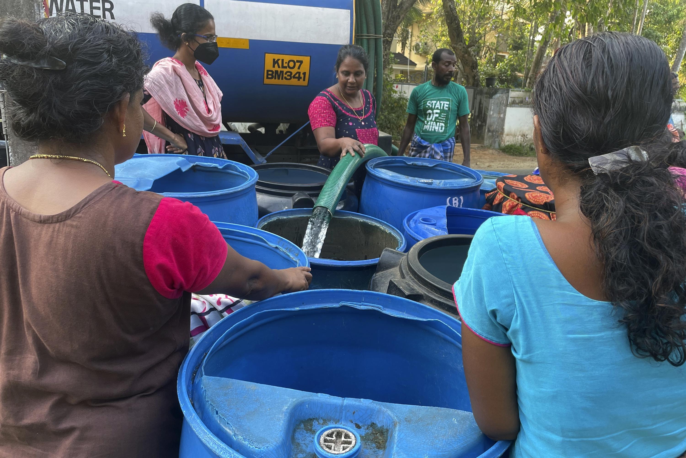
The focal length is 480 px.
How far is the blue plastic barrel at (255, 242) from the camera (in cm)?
177.5
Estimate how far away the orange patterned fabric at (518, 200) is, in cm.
236.3
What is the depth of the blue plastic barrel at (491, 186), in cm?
311.5
